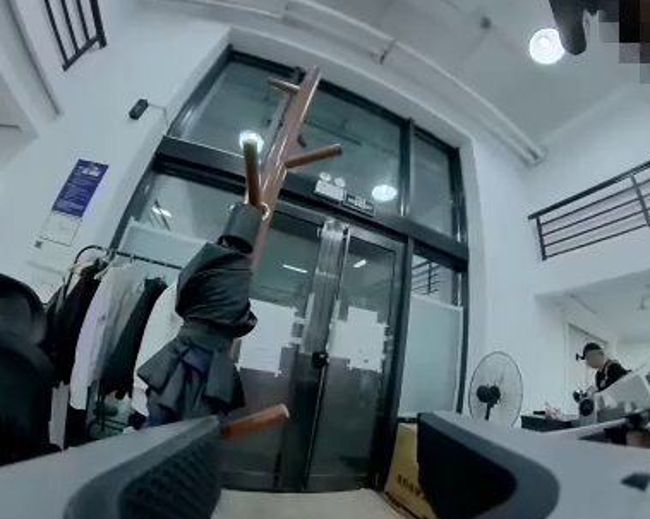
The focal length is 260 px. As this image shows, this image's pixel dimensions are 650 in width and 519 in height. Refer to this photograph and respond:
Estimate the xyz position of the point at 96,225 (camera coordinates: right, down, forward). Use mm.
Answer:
(-1489, -272, 1382)

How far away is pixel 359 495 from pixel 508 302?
258.0 centimetres

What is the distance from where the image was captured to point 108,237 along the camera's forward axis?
1.533 m

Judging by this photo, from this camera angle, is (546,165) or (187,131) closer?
(187,131)

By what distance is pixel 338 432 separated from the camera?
1807 millimetres

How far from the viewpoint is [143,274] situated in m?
1.393

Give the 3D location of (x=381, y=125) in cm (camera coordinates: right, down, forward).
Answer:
(73.5, -176.5, 324.4)

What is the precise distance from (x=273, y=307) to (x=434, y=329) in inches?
65.90

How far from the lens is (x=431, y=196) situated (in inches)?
125.87

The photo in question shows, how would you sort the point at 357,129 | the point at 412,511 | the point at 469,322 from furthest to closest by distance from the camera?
1. the point at 357,129
2. the point at 469,322
3. the point at 412,511

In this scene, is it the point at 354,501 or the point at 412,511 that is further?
the point at 354,501

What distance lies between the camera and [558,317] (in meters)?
3.140

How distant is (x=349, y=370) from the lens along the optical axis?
2.003 metres

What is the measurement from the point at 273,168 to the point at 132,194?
201.4cm

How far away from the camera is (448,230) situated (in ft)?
10.296

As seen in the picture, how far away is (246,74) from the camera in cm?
276.2

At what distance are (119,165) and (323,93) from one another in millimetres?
2499

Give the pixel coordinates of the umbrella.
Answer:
(213, 324)
